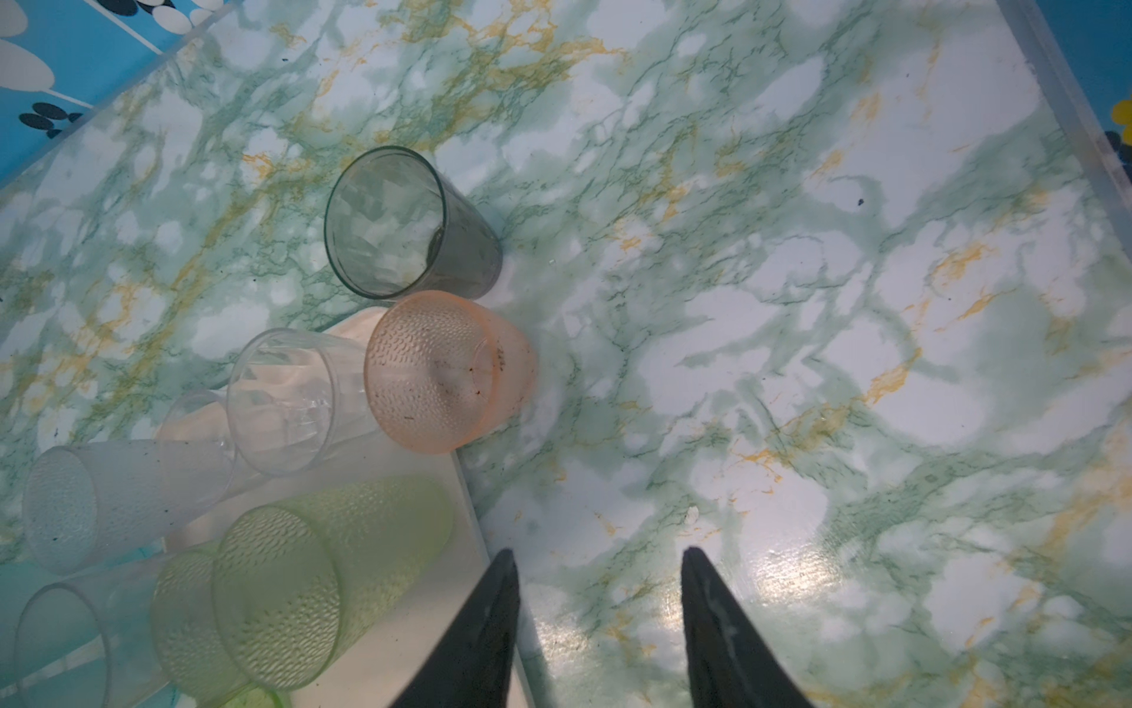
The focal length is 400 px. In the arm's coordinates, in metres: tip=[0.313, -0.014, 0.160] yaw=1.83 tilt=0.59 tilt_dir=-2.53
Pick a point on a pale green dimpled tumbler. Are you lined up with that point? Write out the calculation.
Pale green dimpled tumbler: at (320, 559)
Going straight down, the gripper lands at: (648, 451)
Offset right in the picture ≈ -0.136 m
Offset up in the picture ≈ -0.031 m
Picture right, in the arm's axes = (cos(yaw), sin(yaw)) = (cos(1.83), sin(1.83)) = (-0.256, 0.967)
Picture up, in the arm's axes = (-sin(yaw), cos(yaw)) = (-0.967, -0.256)
Move = offset right · picture right + offset up · picture up = -0.136 · (-0.256, 0.967) + (-0.031) · (-0.967, -0.256) = (0.065, -0.124) m
Target = tip + move = (0.313, -0.014) + (0.065, -0.124) = (0.378, -0.138) m
Distance to move = √(0.065² + (-0.124)²) = 0.140 m
Lined up (within 0.02 m)? 0.140 ≥ 0.02, so no
